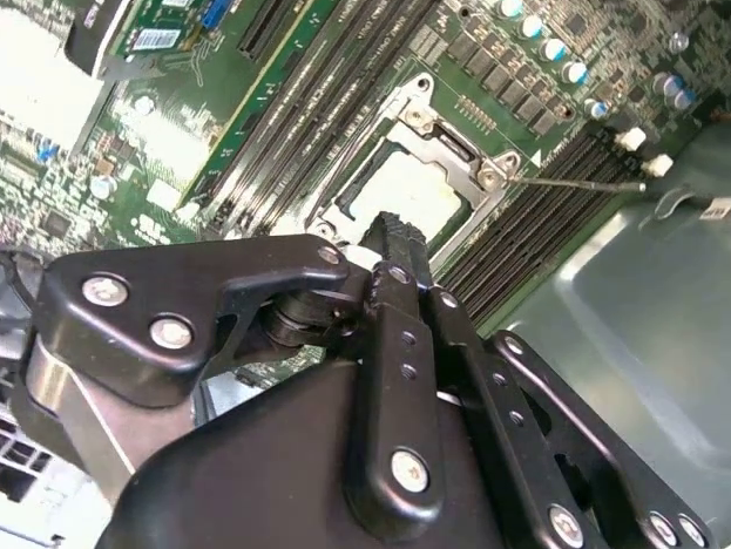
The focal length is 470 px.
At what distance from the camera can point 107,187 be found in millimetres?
219

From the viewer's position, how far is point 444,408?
0.089 m

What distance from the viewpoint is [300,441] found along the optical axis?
0.219 feet

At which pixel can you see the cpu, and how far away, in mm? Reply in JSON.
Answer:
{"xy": [410, 191], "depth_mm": 220}

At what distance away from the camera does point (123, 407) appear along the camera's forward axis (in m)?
0.066

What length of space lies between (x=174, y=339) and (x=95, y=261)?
0.063ft

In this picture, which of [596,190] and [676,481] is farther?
[596,190]

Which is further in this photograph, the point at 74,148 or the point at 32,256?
the point at 32,256

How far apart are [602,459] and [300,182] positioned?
0.171m

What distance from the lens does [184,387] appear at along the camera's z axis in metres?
0.068

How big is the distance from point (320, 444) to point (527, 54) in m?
0.195

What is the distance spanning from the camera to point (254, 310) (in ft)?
0.314

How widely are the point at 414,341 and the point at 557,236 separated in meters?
0.174

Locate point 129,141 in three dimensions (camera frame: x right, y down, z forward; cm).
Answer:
(-10.9, -6.1, 21.1)

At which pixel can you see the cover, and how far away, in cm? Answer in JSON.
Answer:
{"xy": [452, 150], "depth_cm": 21.4}

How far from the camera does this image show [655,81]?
0.208 meters

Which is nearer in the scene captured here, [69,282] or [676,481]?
[69,282]

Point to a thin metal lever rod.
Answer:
(575, 183)

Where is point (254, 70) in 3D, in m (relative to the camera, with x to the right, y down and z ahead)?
(-0.048, -0.088, 0.200)

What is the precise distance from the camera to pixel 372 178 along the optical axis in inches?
8.52
